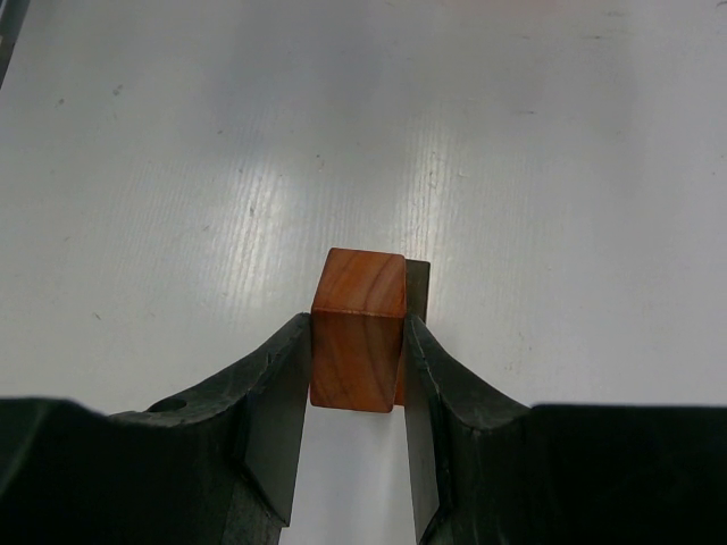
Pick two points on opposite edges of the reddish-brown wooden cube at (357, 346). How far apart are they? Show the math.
Actual span ≈ 5.7 cm
Edges: (355, 410), (361, 251)
Apparent span = √((361 − 355)² + (410 − 251)²) = 159 px
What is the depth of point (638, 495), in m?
0.030
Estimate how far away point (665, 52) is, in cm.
33.8
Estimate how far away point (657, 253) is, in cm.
30.4
